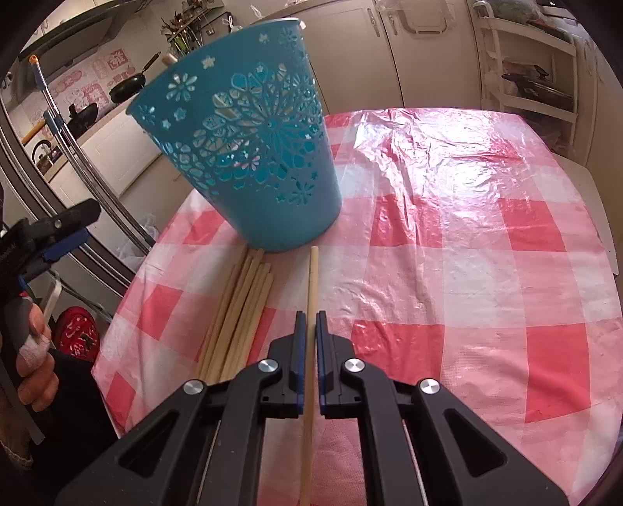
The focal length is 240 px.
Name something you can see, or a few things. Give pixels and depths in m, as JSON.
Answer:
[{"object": "single chopstick", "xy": [312, 280], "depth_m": 0.144}, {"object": "red-checked tablecloth", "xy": [467, 249], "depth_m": 0.139}, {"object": "teal perforated basket", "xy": [249, 156], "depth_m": 0.126}]

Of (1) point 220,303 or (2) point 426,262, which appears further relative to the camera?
(1) point 220,303

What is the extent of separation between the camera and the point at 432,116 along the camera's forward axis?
26.0 cm

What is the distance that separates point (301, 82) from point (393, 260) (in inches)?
5.09

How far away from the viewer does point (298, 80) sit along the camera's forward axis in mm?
110

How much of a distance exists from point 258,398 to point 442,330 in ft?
0.341

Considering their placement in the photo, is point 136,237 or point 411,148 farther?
point 136,237

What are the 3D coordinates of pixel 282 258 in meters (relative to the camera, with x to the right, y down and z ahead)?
(-0.024, -0.002, 0.193)

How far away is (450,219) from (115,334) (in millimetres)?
365

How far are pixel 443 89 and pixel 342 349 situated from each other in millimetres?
1102

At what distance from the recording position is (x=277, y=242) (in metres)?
0.187

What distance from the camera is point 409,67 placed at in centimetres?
67.7

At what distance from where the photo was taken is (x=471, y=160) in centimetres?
18.8

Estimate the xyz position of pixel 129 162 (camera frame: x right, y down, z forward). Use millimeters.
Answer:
(-852, -463, 811)

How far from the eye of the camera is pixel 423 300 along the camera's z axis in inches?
5.16

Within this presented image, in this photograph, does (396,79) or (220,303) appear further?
(396,79)

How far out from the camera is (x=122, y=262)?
413 millimetres

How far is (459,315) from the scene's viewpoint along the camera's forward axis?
0.117m
